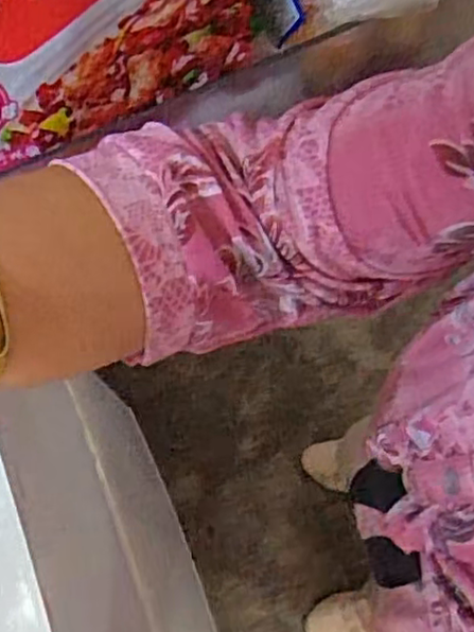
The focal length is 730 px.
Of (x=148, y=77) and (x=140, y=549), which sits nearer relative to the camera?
(x=148, y=77)

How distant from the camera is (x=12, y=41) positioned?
273mm

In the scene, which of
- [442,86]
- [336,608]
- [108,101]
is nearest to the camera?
[442,86]

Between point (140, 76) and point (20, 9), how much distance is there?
66 mm

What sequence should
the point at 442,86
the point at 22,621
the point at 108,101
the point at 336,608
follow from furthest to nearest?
the point at 336,608, the point at 22,621, the point at 108,101, the point at 442,86

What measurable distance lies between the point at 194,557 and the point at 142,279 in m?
1.144

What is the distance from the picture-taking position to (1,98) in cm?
28.9

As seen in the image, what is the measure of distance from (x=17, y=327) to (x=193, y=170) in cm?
8.6

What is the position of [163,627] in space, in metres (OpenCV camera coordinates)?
(-0.126, 0.532, 1.271)

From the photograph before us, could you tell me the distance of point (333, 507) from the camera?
1318 mm

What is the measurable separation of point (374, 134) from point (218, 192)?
2.32 inches

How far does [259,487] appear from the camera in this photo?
1.359m

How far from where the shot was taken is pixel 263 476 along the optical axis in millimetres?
1366

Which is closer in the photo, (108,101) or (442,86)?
(442,86)

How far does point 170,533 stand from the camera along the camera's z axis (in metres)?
1.310

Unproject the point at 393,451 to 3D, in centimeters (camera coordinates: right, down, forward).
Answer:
(8.4, 7.2, 39.8)

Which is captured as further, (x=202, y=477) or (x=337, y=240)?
(x=202, y=477)

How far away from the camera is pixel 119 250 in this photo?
24.0cm

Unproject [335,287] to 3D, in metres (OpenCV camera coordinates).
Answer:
(0.040, -0.012, 0.294)

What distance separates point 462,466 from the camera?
331 millimetres

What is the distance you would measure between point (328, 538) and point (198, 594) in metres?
0.247

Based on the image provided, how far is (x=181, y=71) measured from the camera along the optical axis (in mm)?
328
